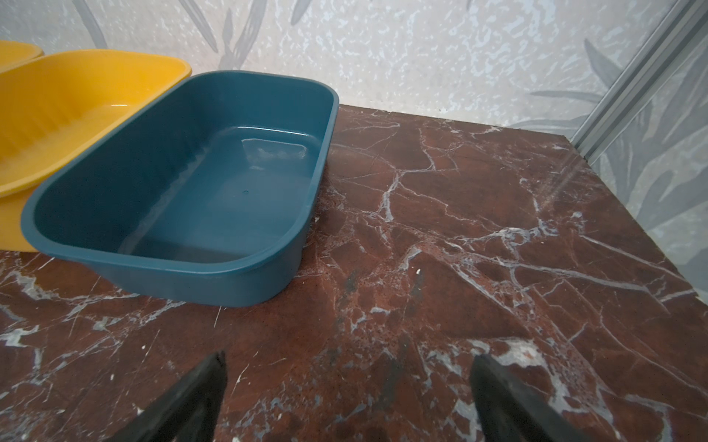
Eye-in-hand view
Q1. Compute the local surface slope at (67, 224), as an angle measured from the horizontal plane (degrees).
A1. 86 deg

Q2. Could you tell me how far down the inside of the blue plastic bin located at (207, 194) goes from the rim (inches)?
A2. 2.4 inches

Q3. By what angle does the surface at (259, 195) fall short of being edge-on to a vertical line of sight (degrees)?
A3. 89 deg

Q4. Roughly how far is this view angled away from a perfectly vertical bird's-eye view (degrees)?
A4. 43 deg

